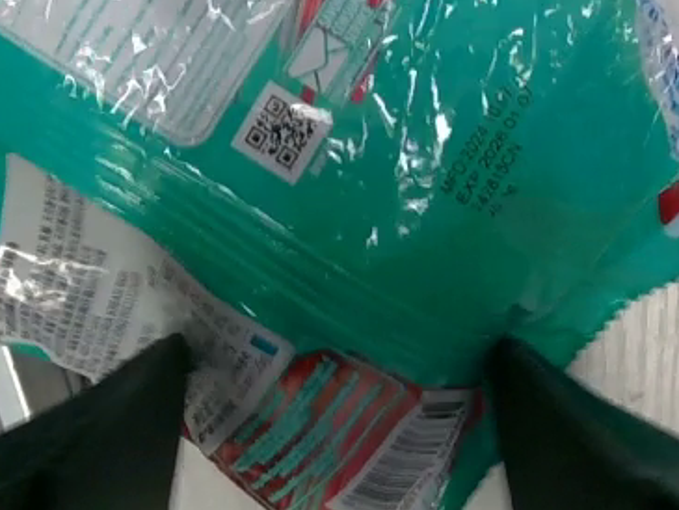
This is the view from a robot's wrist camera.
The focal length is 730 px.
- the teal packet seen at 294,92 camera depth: 5 inches
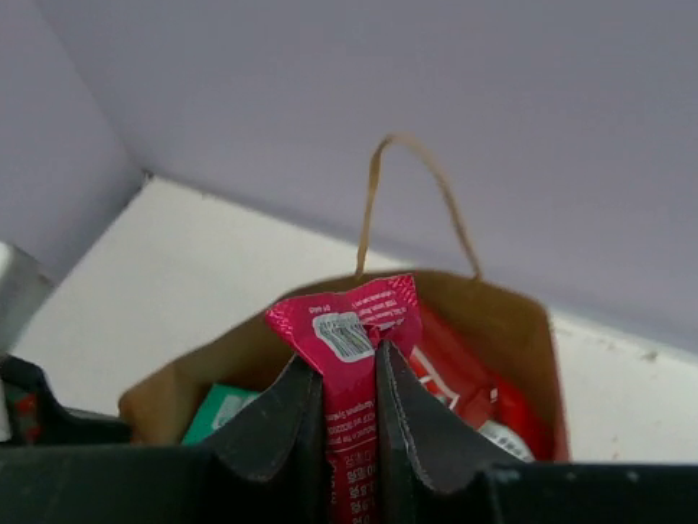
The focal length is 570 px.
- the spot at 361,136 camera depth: 21 inches
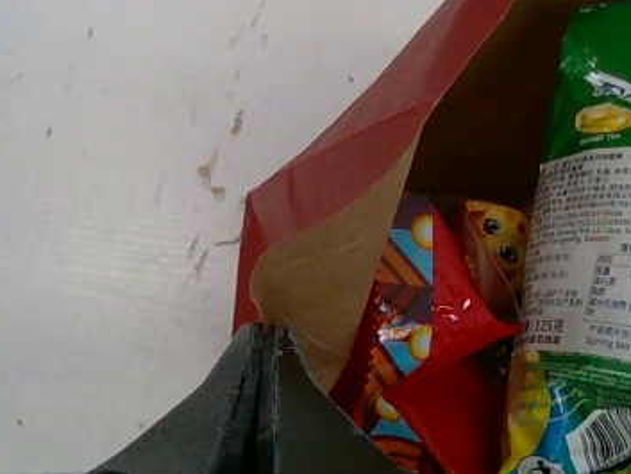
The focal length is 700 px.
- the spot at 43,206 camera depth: 15 inches
